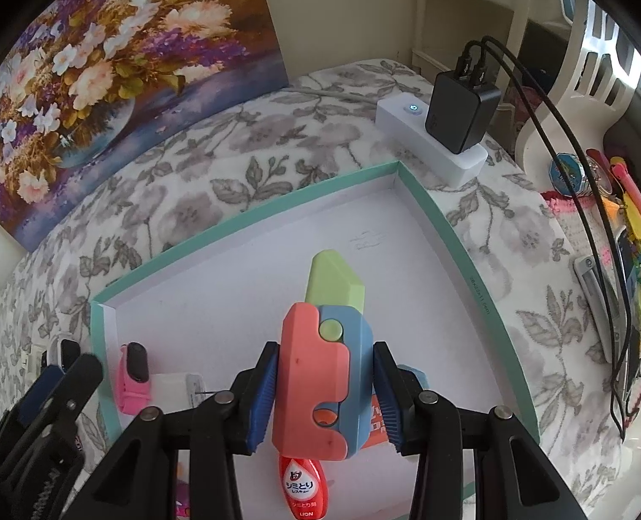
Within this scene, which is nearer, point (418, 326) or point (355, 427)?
point (355, 427)

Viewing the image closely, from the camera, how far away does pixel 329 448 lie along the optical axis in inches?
3.30

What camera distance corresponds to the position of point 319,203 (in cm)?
19.5

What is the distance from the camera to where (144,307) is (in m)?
0.187

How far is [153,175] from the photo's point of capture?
262 millimetres

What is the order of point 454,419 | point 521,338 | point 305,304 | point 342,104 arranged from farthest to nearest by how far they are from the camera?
point 342,104, point 521,338, point 305,304, point 454,419

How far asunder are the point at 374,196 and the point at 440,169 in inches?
2.80

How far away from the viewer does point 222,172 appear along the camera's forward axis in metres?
0.241

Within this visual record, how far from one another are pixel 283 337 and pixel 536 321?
0.640 ft

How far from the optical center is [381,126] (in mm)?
241

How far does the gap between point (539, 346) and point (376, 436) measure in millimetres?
148

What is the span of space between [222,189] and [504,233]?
0.261m

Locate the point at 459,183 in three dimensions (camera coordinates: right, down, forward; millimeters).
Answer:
(124, -71, 203)

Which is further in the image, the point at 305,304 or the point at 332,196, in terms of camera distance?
the point at 332,196

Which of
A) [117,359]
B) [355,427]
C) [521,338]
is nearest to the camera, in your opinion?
[355,427]

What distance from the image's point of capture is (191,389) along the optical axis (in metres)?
0.138

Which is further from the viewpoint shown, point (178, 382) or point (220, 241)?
point (220, 241)

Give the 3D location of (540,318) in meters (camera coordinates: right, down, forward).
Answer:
(0.180, 0.043, 0.151)

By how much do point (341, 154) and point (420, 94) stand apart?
0.173m

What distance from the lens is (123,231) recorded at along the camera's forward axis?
0.232 meters

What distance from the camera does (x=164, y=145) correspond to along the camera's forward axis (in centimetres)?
28.7

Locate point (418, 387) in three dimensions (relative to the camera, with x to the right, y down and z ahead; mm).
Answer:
(35, 44, 78)

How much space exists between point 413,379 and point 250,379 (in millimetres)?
60
